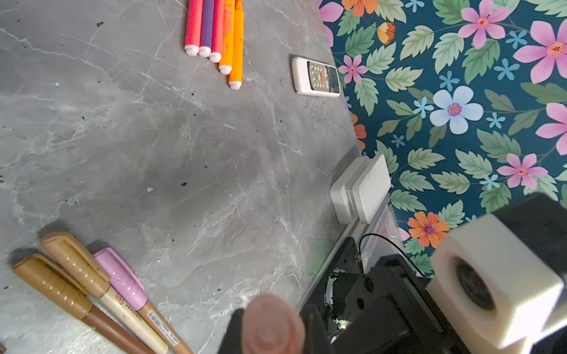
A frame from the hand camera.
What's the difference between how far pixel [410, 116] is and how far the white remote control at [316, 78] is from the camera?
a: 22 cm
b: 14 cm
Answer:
b
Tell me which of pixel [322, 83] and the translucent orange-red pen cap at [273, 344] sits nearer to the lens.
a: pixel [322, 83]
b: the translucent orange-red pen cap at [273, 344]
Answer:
b
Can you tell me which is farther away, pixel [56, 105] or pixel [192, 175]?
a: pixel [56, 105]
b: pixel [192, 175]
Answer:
b
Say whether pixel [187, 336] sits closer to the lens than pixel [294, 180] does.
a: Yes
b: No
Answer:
a
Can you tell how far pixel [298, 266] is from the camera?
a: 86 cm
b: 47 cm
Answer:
b
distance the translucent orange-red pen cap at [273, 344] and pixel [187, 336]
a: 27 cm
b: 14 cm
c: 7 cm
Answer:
a
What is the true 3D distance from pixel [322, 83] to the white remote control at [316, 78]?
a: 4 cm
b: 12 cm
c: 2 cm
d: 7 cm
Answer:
c
